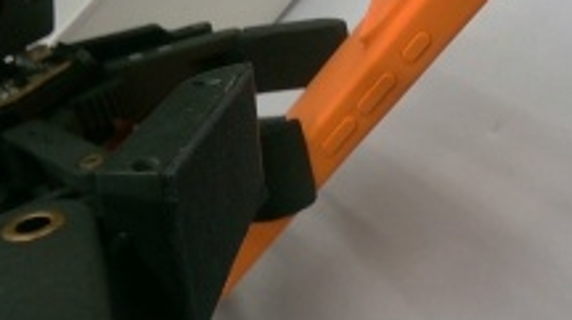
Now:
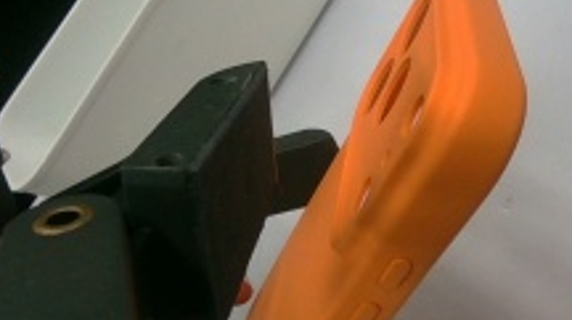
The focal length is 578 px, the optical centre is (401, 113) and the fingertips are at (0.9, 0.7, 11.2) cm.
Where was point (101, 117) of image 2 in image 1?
[115, 9]
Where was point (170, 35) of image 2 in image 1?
out of view
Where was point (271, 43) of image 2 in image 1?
out of view
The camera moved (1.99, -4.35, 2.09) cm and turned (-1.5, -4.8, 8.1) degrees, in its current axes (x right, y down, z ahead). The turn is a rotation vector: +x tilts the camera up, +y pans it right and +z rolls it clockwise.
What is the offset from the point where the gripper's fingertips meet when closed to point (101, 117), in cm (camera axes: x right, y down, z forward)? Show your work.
Same point in image 1: (115, 9)
Lens distortion: small
Corrected for the turn = (115, 9) rotated by (1.5, 4.8, -8.1) degrees = (160, 34)
Disparity in y = 34 − 117 = -83 px
Pixels from centre = 34 − 113 = -79 px
Depth = (focal length × move down − pixels from centre × move ahead) / disparity = (578 × (-4.35) − (-79) × 2.09) / (-83) = (-2514.3 − (-165.11)) / (-83) = -2349.19 / (-83) = 28.3 cm
Right of the camera = (x − centre x) × depth / focal length = (101 − 401) × 28.3 / 578 = -14.7 cm
Down from the camera = (y − centre y) × depth / focal length = (117 − 113) × 28.3 / 578 = 0.2 cm
Offset = (right, down, depth) − fingertips = (-14.7, 0.2, 28.3) − (0.9, 0.7, 11.2) = (-15.6, -0.5, 17.1) cm
Between the fingers? no
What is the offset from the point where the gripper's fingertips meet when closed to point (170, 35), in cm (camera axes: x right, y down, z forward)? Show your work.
Same point in image 1: out of view, so can't triangulate
Depth by eye ≈ 29.7 cm
Right of the camera = (x − centre x) × depth / focal length = (170 − 401) × 29.7 / 578 = -11.9 cm
Down from the camera = (y − centre y) × depth / focal length = (35 − 113) × 29.7 / 578 = -4.0 cm
Offset = (right, down, depth) − fingertips = (-11.9, -4.0, 29.7) − (0.9, 0.7, 11.2) = (-12.8, -4.7, 18.5) cm
Between the fingers? no
